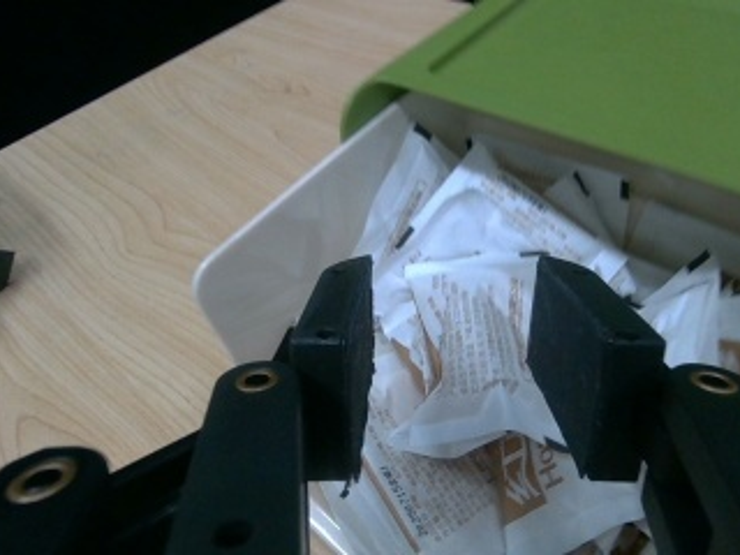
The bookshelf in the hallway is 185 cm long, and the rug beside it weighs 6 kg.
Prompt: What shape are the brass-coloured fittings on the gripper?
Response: They are round rings with a hole in the middle.

Prompt: Calculate the distance from the spot at [274, 371] to the green lid @ [704, 105].
Response: 13.5 cm

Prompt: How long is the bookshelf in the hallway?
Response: 185 cm

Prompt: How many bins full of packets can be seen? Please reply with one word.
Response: One

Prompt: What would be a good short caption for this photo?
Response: Gripper reaching into a bin of packets

